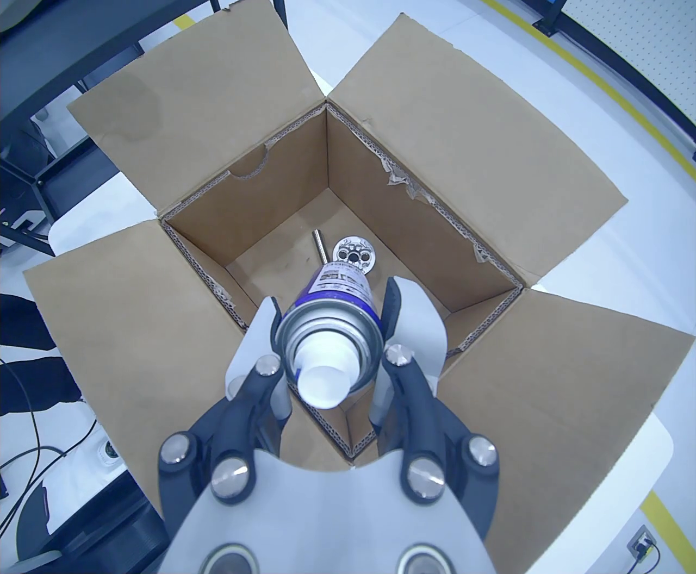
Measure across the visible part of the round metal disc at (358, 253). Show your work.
Physical size ~ 5.8 cm
Edge pixels: (336, 244), (375, 260)
Apparent size = sqrt((375 - 336)**2 + (260 - 244)**2) = 42 px
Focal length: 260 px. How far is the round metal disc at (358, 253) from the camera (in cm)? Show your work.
Distance from the camera = focal length * physical size / apparent size = 260 * 5.8 / 42 = 35.9 cm
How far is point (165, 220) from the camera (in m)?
0.266
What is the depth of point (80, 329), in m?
0.199
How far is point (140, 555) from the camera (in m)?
0.602
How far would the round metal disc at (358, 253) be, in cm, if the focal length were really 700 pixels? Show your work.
Distance from the camera = focal length * physical size / apparent size = 700 * 5.8 / 42 = 96.7 cm
